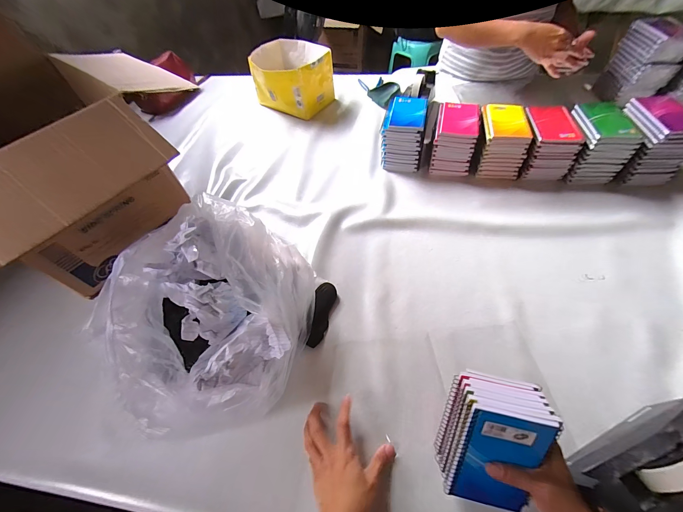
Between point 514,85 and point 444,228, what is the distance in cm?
64.5

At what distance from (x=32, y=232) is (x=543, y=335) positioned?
78.0cm

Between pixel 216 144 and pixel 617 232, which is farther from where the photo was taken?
pixel 216 144

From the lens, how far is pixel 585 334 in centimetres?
48.8

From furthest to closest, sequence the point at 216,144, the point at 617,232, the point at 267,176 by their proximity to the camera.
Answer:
1. the point at 216,144
2. the point at 267,176
3. the point at 617,232

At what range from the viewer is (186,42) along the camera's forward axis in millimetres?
1320

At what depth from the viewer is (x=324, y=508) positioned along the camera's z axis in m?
0.351

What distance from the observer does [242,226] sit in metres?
0.456

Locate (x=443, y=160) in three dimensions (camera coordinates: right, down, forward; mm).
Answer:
(242, -227, 698)

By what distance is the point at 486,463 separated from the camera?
321 mm

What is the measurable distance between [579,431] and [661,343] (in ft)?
0.684

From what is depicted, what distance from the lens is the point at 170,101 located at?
967 millimetres

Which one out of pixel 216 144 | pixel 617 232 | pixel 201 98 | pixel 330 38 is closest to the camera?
pixel 617 232

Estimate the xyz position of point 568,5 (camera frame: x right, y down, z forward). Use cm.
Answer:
(63.2, -70.1, 81.9)

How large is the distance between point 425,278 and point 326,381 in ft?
0.878

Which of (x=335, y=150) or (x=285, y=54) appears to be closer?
(x=335, y=150)

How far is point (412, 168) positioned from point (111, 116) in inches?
23.75

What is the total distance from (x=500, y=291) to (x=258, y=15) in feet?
6.980

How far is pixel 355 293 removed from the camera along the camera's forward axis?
564 mm

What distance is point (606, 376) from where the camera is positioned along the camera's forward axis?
0.450m

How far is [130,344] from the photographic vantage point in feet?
1.262

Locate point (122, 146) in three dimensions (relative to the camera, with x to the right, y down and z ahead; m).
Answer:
(-0.323, -0.162, 0.433)

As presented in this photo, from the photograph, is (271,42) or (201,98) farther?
(201,98)
